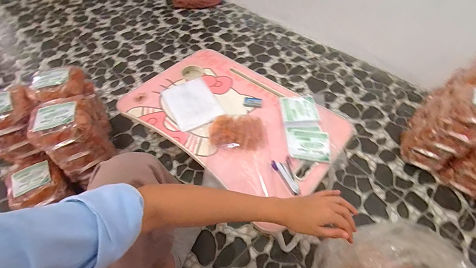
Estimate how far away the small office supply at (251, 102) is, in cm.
70.1
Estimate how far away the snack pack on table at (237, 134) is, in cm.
60.4
